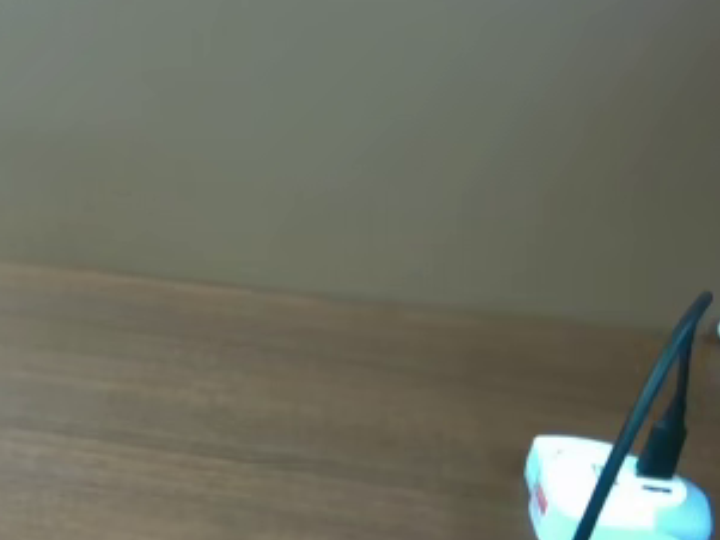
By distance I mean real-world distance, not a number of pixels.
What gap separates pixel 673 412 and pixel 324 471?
174mm

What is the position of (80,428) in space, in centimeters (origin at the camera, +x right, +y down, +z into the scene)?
(-16.0, 9.1, 42.3)

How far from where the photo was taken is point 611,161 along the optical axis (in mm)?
603

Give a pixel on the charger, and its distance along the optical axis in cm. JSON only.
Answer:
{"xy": [663, 448], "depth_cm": 35.5}

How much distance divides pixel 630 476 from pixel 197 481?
0.681ft

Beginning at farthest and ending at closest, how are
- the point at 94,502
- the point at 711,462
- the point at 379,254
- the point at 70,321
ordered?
the point at 379,254
the point at 70,321
the point at 711,462
the point at 94,502

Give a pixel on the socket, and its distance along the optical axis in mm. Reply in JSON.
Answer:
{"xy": [563, 471], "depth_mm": 362}

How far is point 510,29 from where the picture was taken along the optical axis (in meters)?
0.566

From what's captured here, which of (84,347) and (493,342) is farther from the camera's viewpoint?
(493,342)

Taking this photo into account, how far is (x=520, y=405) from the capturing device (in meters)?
0.517

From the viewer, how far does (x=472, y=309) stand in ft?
2.126

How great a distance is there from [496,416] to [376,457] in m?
0.096

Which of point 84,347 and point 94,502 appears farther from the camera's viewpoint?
point 84,347

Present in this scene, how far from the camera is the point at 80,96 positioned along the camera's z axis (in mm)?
575

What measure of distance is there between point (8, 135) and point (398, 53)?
0.305 m

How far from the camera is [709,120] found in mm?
593

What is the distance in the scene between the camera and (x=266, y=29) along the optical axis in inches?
22.08

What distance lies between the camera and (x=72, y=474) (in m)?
0.384

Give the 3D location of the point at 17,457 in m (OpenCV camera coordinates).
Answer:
(-0.183, 0.100, 0.389)
